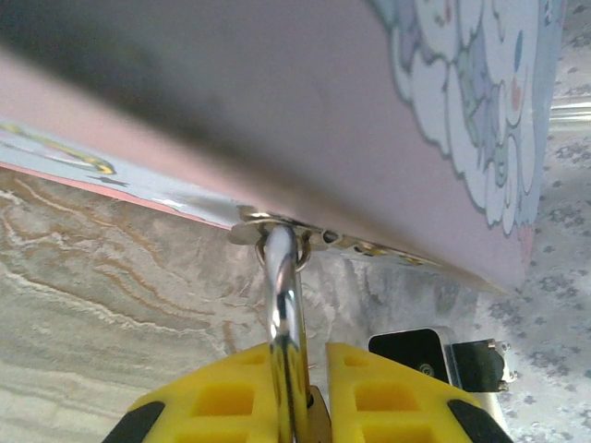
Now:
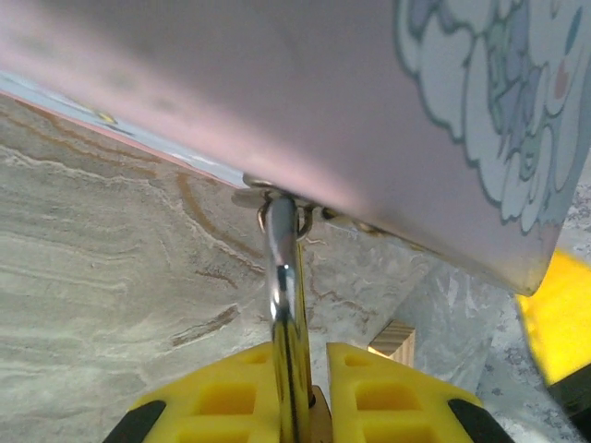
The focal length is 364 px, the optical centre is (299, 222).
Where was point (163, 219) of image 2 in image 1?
[210, 359]
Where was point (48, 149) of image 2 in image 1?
[148, 314]
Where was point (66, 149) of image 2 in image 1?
[159, 312]
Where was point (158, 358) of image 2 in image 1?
out of view
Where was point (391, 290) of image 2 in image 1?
hidden
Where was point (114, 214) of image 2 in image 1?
[179, 359]
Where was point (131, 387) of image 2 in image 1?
out of view
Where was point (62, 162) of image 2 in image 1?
[154, 322]
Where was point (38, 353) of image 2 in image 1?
out of view
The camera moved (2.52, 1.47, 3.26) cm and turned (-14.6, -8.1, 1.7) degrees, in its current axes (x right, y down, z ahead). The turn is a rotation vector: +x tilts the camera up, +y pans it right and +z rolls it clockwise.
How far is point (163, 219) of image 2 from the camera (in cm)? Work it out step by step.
In image 1: (210, 359)
Lens distortion: small
Without the rotation = (210, 359) rotated by (14.6, 8.1, -1.7) degrees = (269, 260)
Shift in x = 269 − 163 = 106 px
Pixels from centre = 269 − 299 = -30 px
Depth = (focal length × move right − pixels from centre × move ahead) ÷ shift = (364 × 2.52 − (-30) × 3.26) ÷ 106 = (917.28 − (-97.8)) ÷ 106 = 1015.08 ÷ 106 = 9.6 cm
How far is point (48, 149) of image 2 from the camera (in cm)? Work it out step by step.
In image 1: (148, 314)
Lens distortion: small
Without the rotation = (148, 314) rotated by (14.6, 8.1, -1.7) degrees = (210, 221)
Shift in x = 210 − 48 = 162 px
Pixels from centre = 210 − 299 = -89 px
Depth = (focal length × move right − pixels from centre × move ahead) ÷ shift = (364 × 2.52 − (-89) × 3.26) ÷ 162 = (917.28 − (-290.14)) ÷ 162 = 1207.42 ÷ 162 = 7.5 cm
